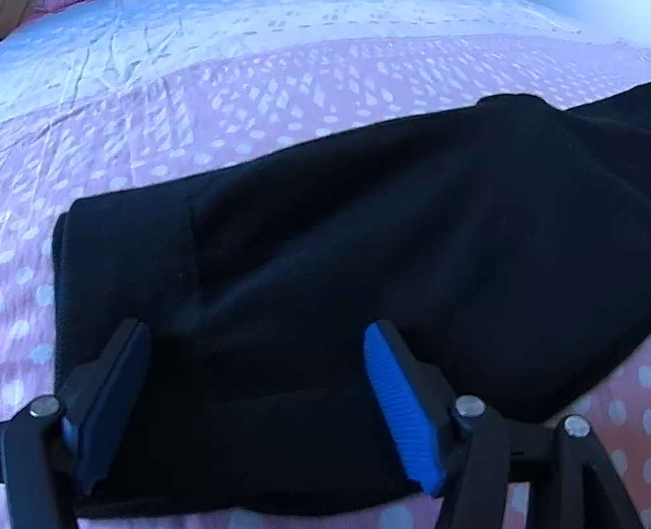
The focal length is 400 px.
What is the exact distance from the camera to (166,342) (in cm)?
10.6

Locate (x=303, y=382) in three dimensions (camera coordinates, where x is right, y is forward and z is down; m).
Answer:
(-0.005, 0.107, 0.033)

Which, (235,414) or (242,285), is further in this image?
(242,285)

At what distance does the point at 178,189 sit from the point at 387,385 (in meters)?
0.102

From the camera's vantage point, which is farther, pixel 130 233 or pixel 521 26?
pixel 521 26

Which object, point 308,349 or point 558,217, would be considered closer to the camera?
point 308,349

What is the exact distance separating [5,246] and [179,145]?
0.380ft

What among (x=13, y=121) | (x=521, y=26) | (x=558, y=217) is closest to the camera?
(x=558, y=217)

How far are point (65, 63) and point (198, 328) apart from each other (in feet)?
1.520

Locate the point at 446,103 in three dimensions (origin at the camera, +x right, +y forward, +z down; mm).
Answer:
(92, 265, -114)

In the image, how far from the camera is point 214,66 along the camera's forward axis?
312 mm

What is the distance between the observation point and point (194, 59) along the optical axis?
32.9 cm

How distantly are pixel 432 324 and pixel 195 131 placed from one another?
0.607 feet

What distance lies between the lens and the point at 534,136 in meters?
0.188

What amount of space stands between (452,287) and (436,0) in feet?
2.321

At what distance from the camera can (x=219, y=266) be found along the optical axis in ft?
0.414

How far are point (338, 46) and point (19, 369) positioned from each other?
37.2 centimetres

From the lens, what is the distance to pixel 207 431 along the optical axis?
0.095 m

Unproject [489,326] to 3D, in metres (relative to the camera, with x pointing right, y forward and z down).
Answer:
(0.054, 0.123, 0.021)

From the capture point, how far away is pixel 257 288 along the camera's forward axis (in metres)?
0.121

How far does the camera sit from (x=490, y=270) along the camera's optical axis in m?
0.138

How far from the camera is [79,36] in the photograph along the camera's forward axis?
48.5 centimetres

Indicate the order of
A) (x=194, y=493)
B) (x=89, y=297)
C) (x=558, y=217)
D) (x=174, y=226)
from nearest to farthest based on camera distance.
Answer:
(x=194, y=493)
(x=89, y=297)
(x=174, y=226)
(x=558, y=217)
